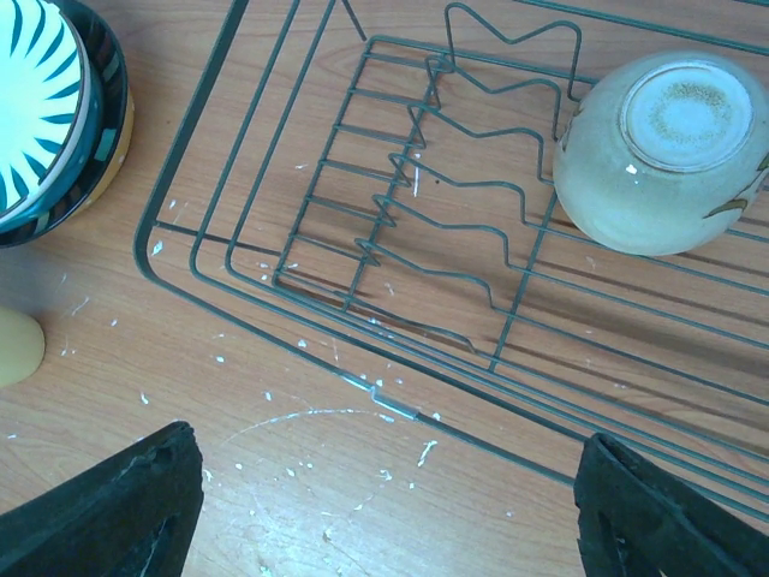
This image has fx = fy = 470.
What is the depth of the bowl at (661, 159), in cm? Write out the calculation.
Physical size: about 10.5 cm
Opposite edges: (660, 53), (660, 255)
Size in pixels = 255 - 53 = 202 px
Distance = focal length * physical size / size in pixels = 470 * 10.5 / 202 = 24.4 cm
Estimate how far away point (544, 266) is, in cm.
31.4
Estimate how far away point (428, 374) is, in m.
0.311
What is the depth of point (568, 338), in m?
0.304
